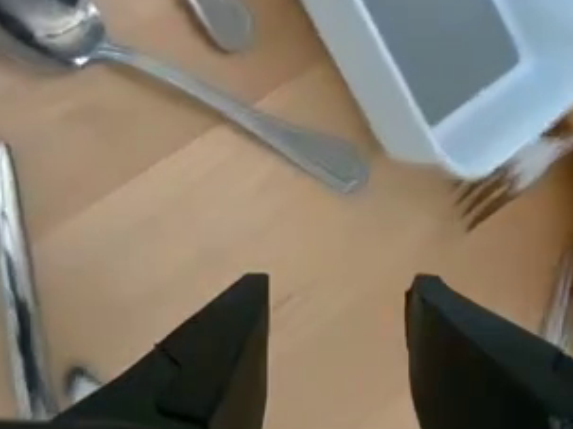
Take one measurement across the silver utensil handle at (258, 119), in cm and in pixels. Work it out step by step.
True size ≈ 10.9 cm
Endpoints: (139, 53), (365, 179)
Apparent size = √((365 − 139)² + (179 − 53)²) = 259 px
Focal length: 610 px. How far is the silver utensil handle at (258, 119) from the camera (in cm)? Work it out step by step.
Depth = focal length × true size / apparent size = 610 × 10.9 / 259 = 25.7 cm
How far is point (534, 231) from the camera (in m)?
0.308
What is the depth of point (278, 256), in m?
0.249
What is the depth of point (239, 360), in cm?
7.4
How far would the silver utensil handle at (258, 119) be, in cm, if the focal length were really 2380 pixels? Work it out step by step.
Depth = focal length × true size / apparent size = 2380 × 10.9 / 259 = 100.2 cm
